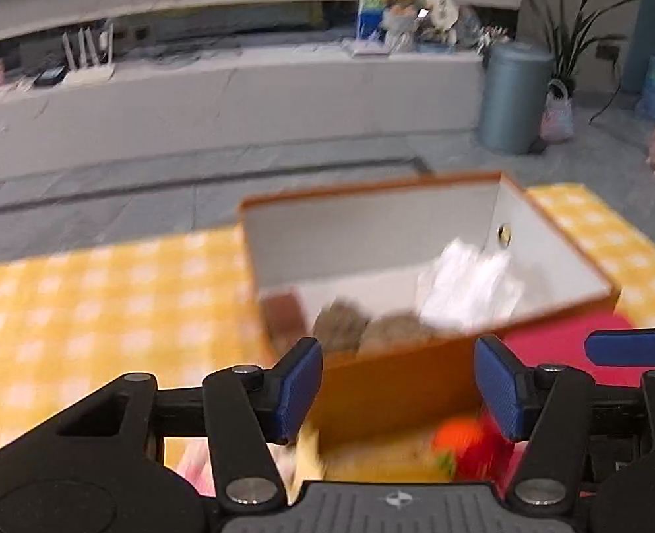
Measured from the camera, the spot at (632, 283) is fifty-three centimetres away.
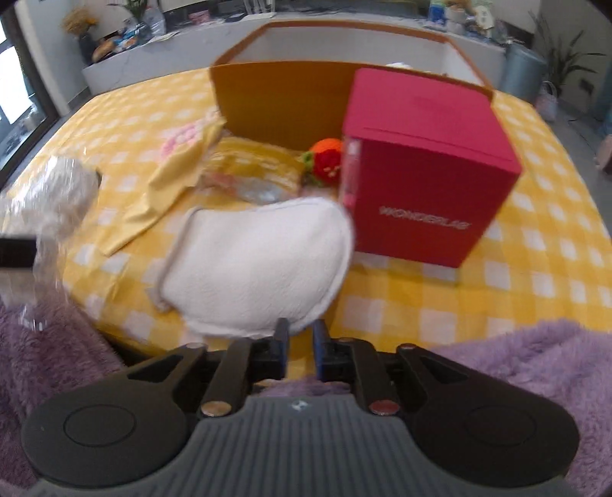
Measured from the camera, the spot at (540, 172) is thirty centimetres away.
